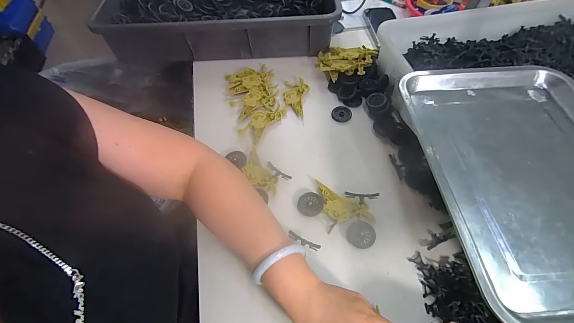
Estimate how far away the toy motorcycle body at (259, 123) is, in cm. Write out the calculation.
Edges: (285, 108), (252, 140)
True size ≈ 8.6 cm
Size in the image = √((285 - 252)² + (140 - 108)²) = 46 px
Focal length ≈ 280 px
Distance = focal length × true size / size in the image = 280 × 8.6 / 46 = 52.3 cm
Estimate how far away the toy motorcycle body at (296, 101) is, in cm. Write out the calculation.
Edges: (301, 78), (294, 113)
True size ≈ 7.1 cm
Size in the image = √((301 - 294)² + (113 - 78)²) = 36 px
Distance = focal length × true size / size in the image = 280 × 7.1 / 36 = 55.2 cm
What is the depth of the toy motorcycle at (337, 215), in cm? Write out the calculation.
Edges: (297, 205), (375, 222)
True size ≈ 12.1 cm
Size in the image = √((375 - 297)² + (222 - 205)²) = 80 px
Distance = focal length × true size / size in the image = 280 × 12.1 / 80 = 42.4 cm
